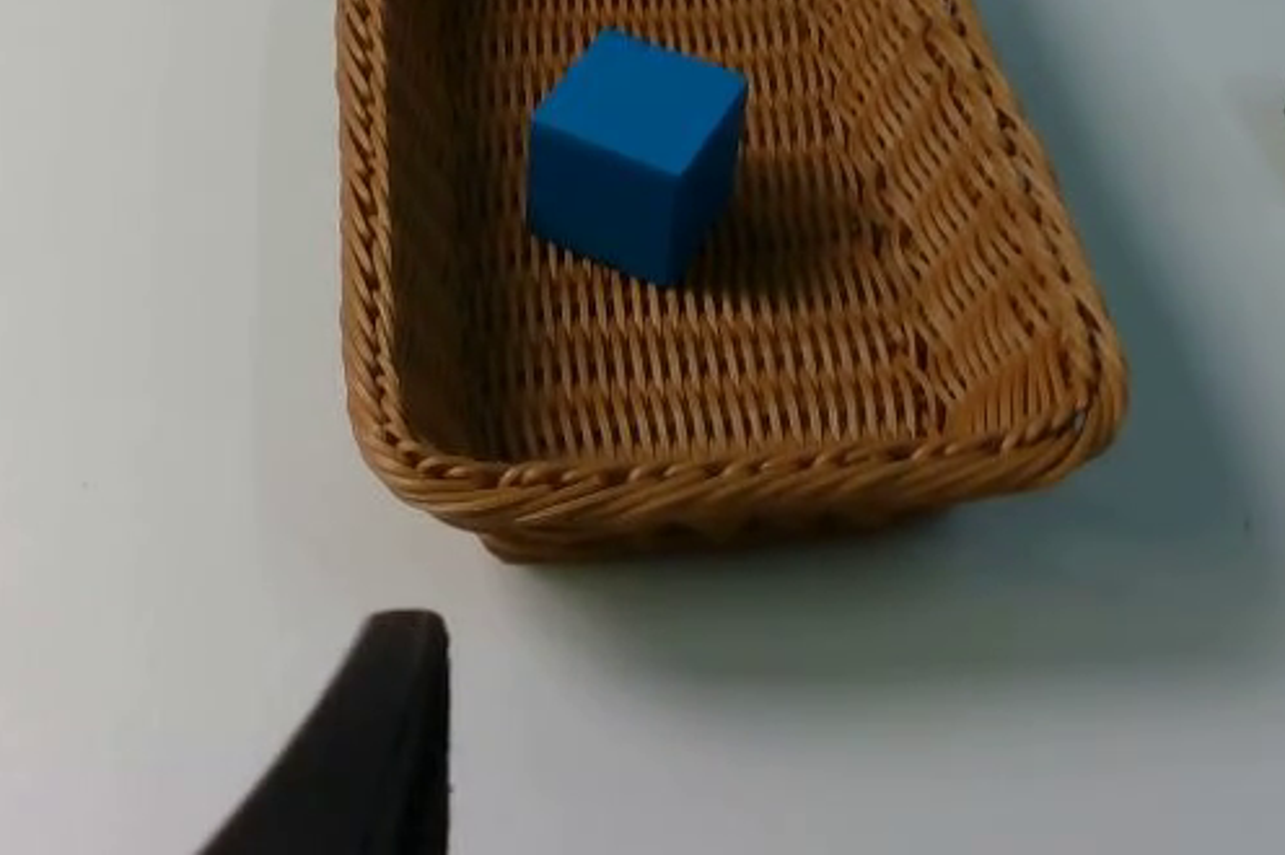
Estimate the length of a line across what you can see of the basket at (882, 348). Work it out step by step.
Actual span ~ 20.2 cm
Edges: (342, 200), (1033, 133)
Span in the image = sqrt((1033 - 342)**2 + (200 - 133)**2) = 694 px
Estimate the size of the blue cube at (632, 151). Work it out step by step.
Actual span ~ 7.0 cm
Edges: (596, 260), (666, 49)
Span in the image = sqrt((666 - 596)**2 + (260 - 49)**2) = 222 px
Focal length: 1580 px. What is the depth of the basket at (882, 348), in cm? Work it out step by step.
Depth = focal length * actual span / span in the image = 1580 * 20.2 / 694 = 46.0 cm
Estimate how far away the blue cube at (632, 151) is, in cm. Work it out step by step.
Depth = focal length * actual span / span in the image = 1580 * 7.0 / 222 = 49.8 cm
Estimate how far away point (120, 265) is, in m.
0.522
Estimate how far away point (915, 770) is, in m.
0.411
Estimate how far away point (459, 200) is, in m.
0.528
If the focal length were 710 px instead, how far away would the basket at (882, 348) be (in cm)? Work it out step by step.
Depth = focal length * actual span / span in the image = 710 * 20.2 / 694 = 20.7 cm
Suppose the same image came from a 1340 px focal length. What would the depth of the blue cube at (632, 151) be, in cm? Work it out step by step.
Depth = focal length * actual span / span in the image = 1340 * 7.0 / 222 = 42.3 cm
